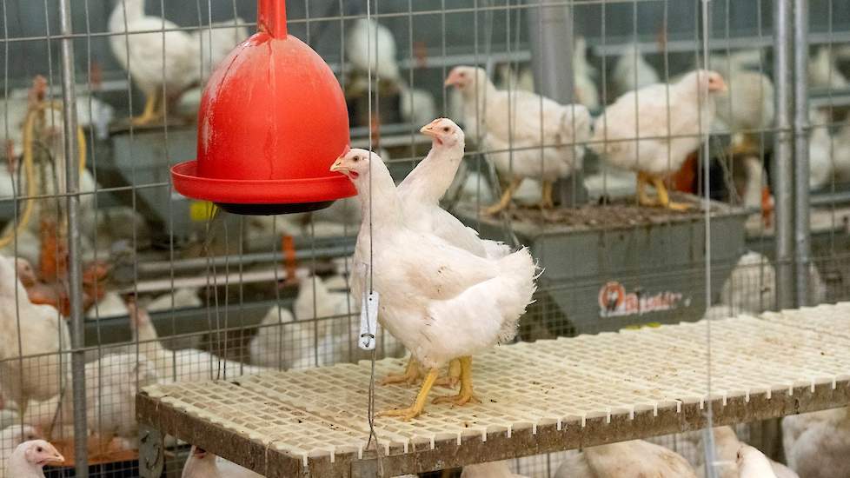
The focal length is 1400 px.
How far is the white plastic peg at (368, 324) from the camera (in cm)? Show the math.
Edges: (371, 292), (367, 350)
Real size ≈ 11.5 cm
Size in the image = √((371 - 367)² + (350 - 292)²) = 58 px
Depth = focal length × real size / size in the image = 1400 × 11.5 / 58 = 277.6 cm
